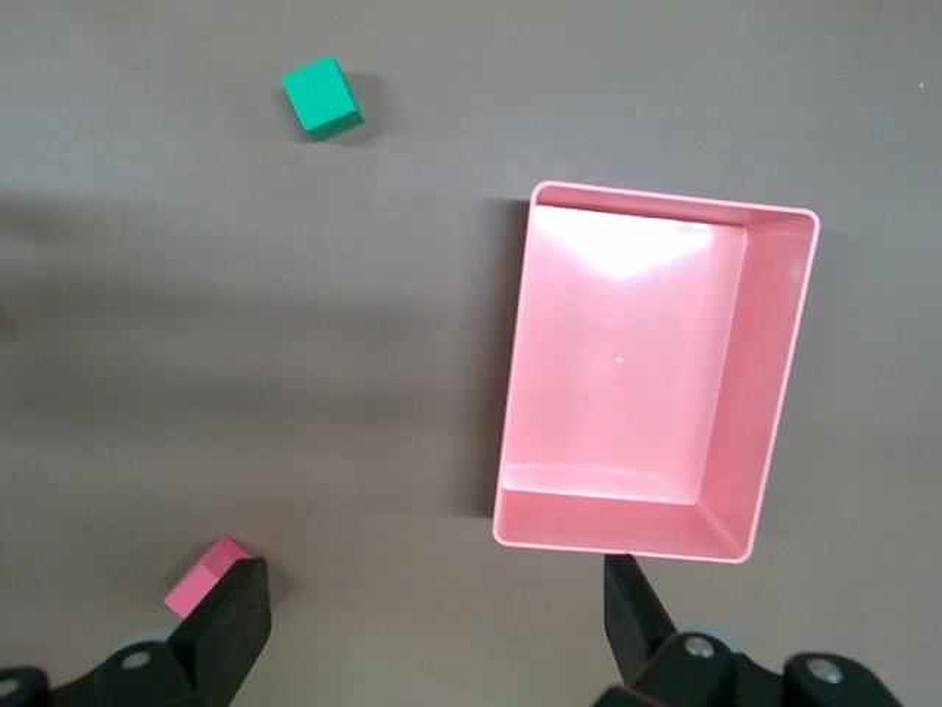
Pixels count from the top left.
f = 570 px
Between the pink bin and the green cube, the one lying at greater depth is the pink bin.
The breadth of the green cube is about 1.9 in.
